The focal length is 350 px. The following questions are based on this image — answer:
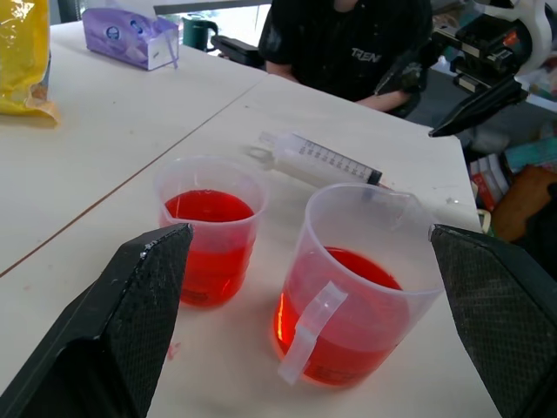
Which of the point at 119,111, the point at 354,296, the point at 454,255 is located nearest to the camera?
the point at 454,255

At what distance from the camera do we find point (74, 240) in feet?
0.893

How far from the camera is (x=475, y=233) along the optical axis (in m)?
0.085

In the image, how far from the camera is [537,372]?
6.0 cm

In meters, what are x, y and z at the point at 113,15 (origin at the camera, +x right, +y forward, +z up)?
(-0.255, 0.531, 0.309)

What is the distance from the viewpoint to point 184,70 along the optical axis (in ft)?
1.967

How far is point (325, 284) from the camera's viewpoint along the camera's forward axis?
178mm

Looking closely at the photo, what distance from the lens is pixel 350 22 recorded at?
0.880 m

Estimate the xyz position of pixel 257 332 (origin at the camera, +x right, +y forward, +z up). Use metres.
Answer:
(-0.015, 0.248, -0.086)

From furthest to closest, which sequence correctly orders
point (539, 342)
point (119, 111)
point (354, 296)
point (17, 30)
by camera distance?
1. point (119, 111)
2. point (17, 30)
3. point (354, 296)
4. point (539, 342)

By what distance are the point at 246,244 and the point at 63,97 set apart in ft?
1.196

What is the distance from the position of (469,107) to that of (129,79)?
469 millimetres

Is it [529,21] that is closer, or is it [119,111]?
[529,21]

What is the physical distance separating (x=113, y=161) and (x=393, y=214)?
0.285 metres

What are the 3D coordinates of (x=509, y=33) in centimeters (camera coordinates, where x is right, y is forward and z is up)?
(18.7, 27.4, 14.5)

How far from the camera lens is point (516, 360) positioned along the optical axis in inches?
2.55

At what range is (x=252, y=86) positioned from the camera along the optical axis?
0.621 meters

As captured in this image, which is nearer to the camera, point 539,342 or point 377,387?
point 539,342

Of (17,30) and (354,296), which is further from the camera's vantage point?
(17,30)

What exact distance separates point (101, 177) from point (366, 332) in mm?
284

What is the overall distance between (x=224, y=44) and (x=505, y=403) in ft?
4.088

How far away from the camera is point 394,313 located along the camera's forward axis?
0.571 feet
